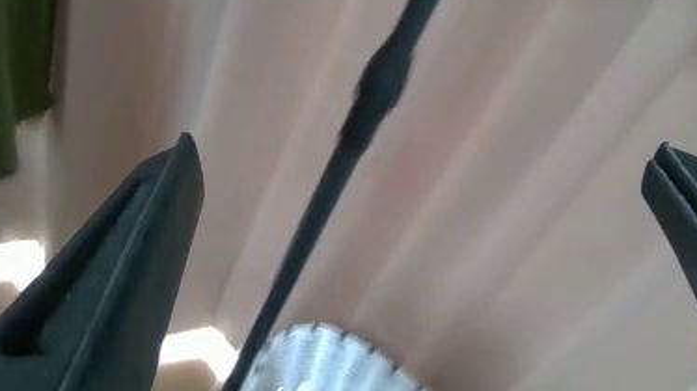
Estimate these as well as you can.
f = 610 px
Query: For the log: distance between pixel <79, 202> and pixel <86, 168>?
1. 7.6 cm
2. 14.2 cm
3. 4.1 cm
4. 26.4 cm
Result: 1
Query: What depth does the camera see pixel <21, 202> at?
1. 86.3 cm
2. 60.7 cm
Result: 1
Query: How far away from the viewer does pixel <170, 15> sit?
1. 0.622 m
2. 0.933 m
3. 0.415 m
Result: 1
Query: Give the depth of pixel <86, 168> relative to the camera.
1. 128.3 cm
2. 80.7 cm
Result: 2
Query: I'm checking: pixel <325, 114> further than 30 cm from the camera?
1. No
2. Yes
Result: 2
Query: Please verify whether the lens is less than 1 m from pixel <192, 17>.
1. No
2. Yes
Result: 2
